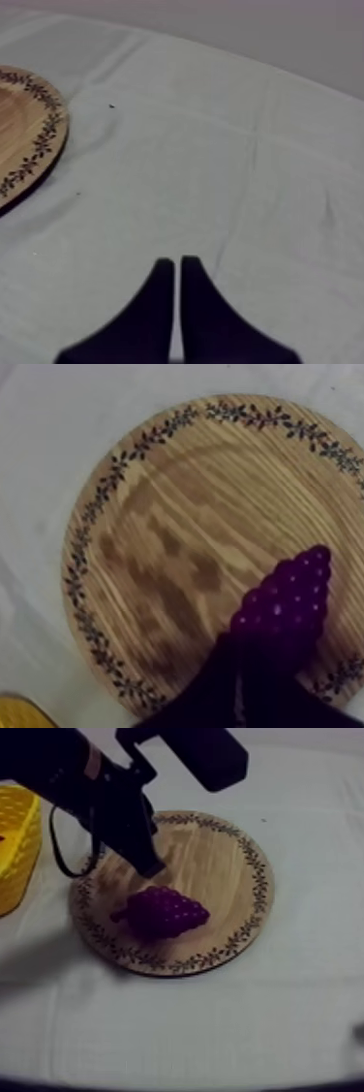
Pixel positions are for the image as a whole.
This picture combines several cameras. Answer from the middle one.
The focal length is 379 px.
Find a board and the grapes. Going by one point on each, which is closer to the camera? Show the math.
Board: pixel (177, 518), depth ≈ 35.7 cm
Grapes: pixel (285, 601), depth ≈ 32.0 cm
Compare the depths: 32.0 < 35.7
Answer: grapes
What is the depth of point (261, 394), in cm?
35.7
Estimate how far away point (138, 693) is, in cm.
34.1
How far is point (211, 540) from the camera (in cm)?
34.8
